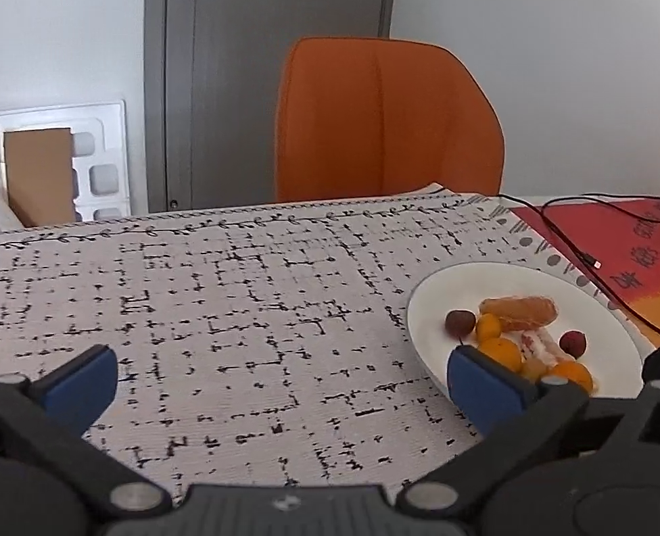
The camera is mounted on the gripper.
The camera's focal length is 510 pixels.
**How far does the camera sit from the spot at (252, 152) in centimeters?**
179.5 centimeters, roughly.

**How far apart are the spot at (566, 359) and the spot at (105, 232) in real space, point to point in centimeters?**
Around 45.8 centimeters.

**Is the gap between the camera and the spot at (105, 232) smaller than 80 centimeters? Return a boolean.**
True

**How far into the scene is the spot at (9, 357), counting from the camera in centimeters?**
It's 32.4 centimeters away.

**How far is the spot at (566, 359) from where the picture was taken in centimeters?**
I'd estimate 37.8 centimeters.

**So how far away from us is the spot at (417, 219) in this picture in centimeters?**
Estimated at 59.2 centimeters.

**distance camera the spot at (32, 332)
Answer in centimeters.**
Somewhere near 35.0 centimeters.

**I need the actual distance from the spot at (140, 70) to the spot at (417, 219), not the on-screen one. Answer in centimeters.**
Looks like 131.0 centimeters.

